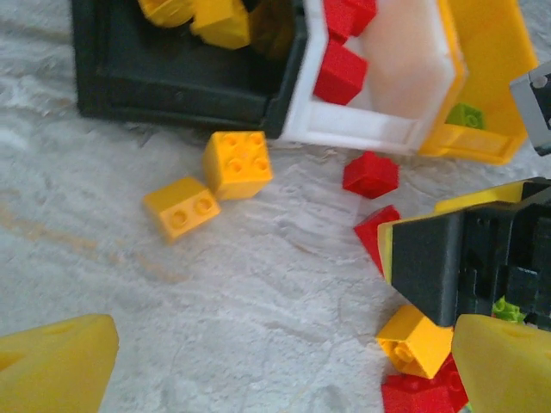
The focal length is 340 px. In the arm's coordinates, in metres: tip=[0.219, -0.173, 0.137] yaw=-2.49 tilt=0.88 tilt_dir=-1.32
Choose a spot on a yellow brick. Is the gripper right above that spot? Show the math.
Yellow brick: at (416, 344)
Going straight down, the gripper lands at: (195, 330)
Offset right in the image ~ 0.140 m
Offset up in the image ~ -0.010 m
Image right, in the arm's axes = (cos(yaw), sin(yaw)) = (cos(-2.49), sin(-2.49)) = (-0.795, -0.606)
Image up, in the arm's axes = (-sin(yaw), cos(yaw)) = (0.606, -0.795)
Move = offset right * image right + offset up * image up = 0.140 * (-0.795, -0.606) + (-0.010) * (0.606, -0.795) = (-0.117, -0.077) m
Target = tip + move = (0.219, -0.173) + (-0.117, -0.077) = (0.102, -0.250) m
Length of the move = sqrt((-0.117)**2 + (-0.077)**2) = 0.140 m
Lined up (within 0.02 m)? 0.140 >= 0.02, so no
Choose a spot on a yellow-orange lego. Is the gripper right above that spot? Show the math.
Yellow-orange lego: at (236, 161)
Going straight down, the gripper lands at: (195, 330)
Offset right in the image ~ 0.008 m
Offset up in the image ~ 0.092 m
Image right, in the arm's axes = (cos(yaw), sin(yaw)) = (cos(-2.49), sin(-2.49)) = (-0.795, -0.606)
Image up, in the arm's axes = (-sin(yaw), cos(yaw)) = (0.606, -0.795)
Move = offset right * image right + offset up * image up = 0.008 * (-0.795, -0.606) + 0.092 * (0.606, -0.795) = (0.049, -0.078) m
Target = tip + move = (0.219, -0.173) + (0.049, -0.078) = (0.268, -0.251) m
Length of the move = sqrt(0.049**2 + (-0.078)**2) = 0.092 m
Lined up (within 0.02 m)? 0.092 >= 0.02, so no
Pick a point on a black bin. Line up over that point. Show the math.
Black bin: at (238, 94)
Going straight down, the gripper lands at: (195, 330)
Offset right in the image ~ 0.005 m
Offset up in the image ~ 0.135 m
Image right, in the arm's axes = (cos(yaw), sin(yaw)) = (cos(-2.49), sin(-2.49)) = (-0.795, -0.606)
Image up, in the arm's axes = (-sin(yaw), cos(yaw)) = (0.606, -0.795)
Move = offset right * image right + offset up * image up = 0.005 * (-0.795, -0.606) + 0.135 * (0.606, -0.795) = (0.078, -0.110) m
Target = tip + move = (0.219, -0.173) + (0.078, -0.110) = (0.297, -0.283) m
Length of the move = sqrt(0.078**2 + (-0.110)**2) = 0.135 m
Lined up before moving (within 0.02 m)? 0.135 >= 0.02, so no
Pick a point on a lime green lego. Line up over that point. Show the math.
Lime green lego: at (463, 115)
Going straight down, the gripper lands at: (195, 330)
Offset right in the image ~ 0.236 m
Offset up in the image ~ 0.194 m
Image right, in the arm's axes = (cos(yaw), sin(yaw)) = (cos(-2.49), sin(-2.49)) = (-0.795, -0.606)
Image up, in the arm's axes = (-sin(yaw), cos(yaw)) = (0.606, -0.795)
Move = offset right * image right + offset up * image up = 0.236 * (-0.795, -0.606) + 0.194 * (0.606, -0.795) = (-0.070, -0.297) m
Target = tip + move = (0.219, -0.173) + (-0.070, -0.297) = (0.149, -0.470) m
Length of the move = sqrt((-0.070)**2 + (-0.297)**2) = 0.305 m
Lined up before moving (within 0.02 m)? 0.305 >= 0.02, so no
